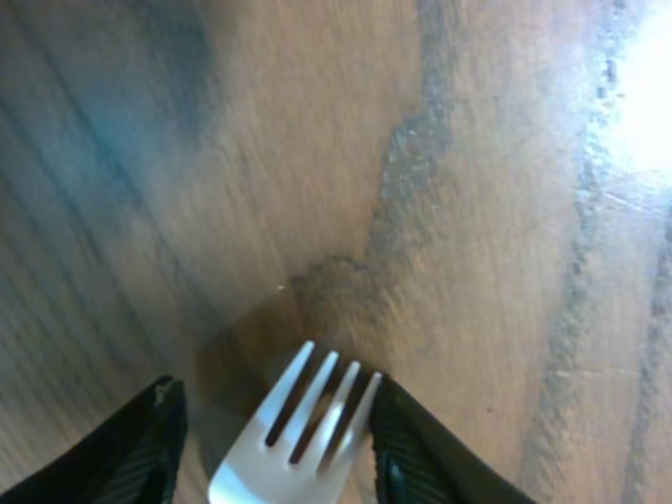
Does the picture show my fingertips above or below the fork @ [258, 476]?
Above
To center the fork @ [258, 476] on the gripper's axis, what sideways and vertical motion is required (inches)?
Left: 0.1 in, down: 0.1 in
